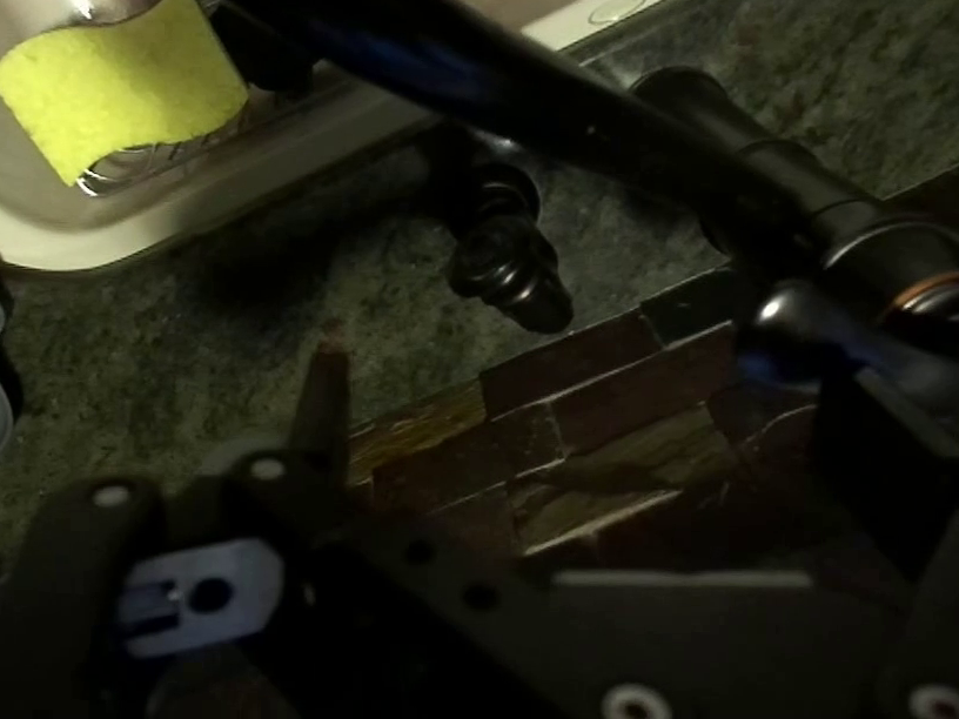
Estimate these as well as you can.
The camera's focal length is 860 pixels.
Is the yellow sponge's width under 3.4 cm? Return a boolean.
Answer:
False
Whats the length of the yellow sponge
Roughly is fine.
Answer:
~11 cm
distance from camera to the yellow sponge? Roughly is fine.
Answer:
~46 cm
